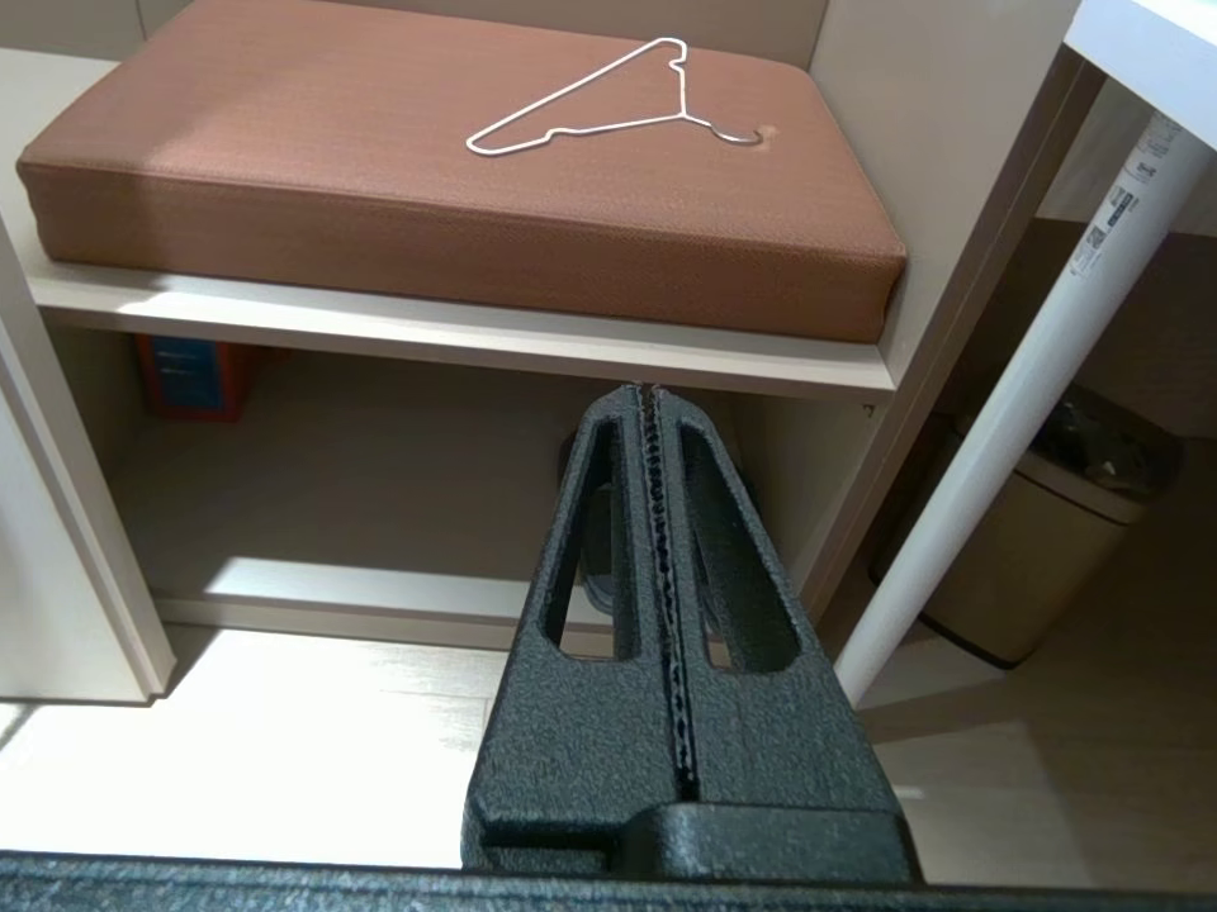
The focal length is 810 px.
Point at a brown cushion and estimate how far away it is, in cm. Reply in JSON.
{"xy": [259, 160], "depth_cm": 61.1}
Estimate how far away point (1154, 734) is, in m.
0.915
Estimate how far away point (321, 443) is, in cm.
101.9
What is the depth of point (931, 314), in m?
0.596
